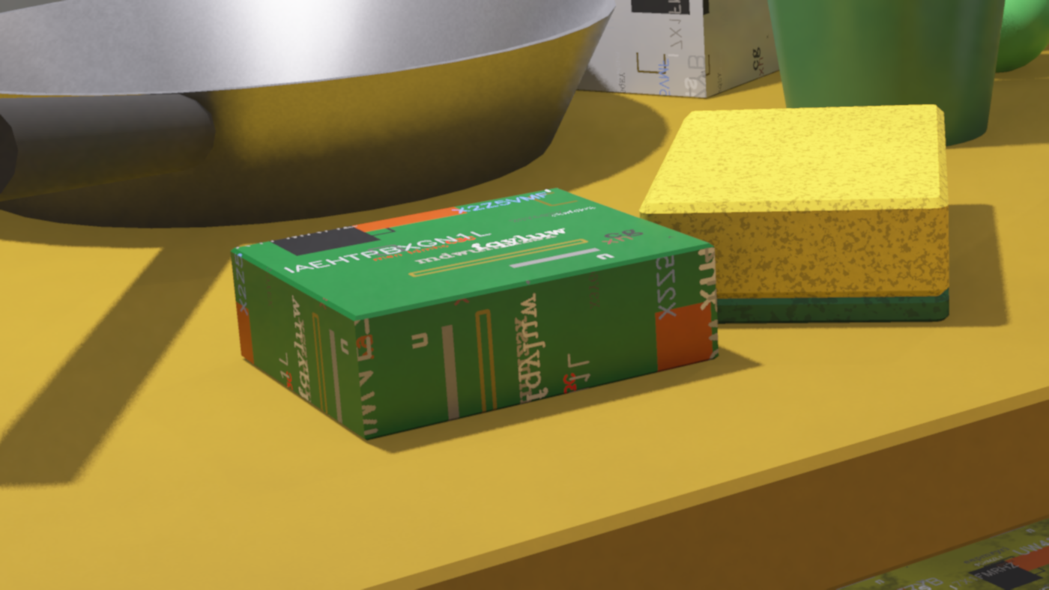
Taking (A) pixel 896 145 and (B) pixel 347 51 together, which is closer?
(A) pixel 896 145

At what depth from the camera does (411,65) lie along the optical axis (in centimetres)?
80.6

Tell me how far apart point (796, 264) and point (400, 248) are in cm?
9.3

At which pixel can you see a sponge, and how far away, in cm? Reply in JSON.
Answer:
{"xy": [814, 211], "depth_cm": 49.8}

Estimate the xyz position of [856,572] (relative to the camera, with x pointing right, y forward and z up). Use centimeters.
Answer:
(6.7, 43.3, -5.6)

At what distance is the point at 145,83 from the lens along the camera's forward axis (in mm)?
803

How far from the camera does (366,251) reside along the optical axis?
49.0cm

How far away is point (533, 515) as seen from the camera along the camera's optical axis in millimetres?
402

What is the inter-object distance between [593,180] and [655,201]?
0.511ft

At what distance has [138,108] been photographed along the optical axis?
1.763ft

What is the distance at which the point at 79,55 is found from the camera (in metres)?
0.79

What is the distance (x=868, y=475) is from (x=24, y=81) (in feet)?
1.43

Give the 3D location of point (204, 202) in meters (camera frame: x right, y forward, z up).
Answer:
(-0.093, 0.629, 0.027)

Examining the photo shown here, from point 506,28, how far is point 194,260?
0.724 ft

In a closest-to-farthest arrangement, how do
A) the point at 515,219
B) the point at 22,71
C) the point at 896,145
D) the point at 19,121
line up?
the point at 19,121 → the point at 515,219 → the point at 896,145 → the point at 22,71

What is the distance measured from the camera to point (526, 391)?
0.46m

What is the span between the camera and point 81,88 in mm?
787

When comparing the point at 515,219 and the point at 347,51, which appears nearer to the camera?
the point at 515,219
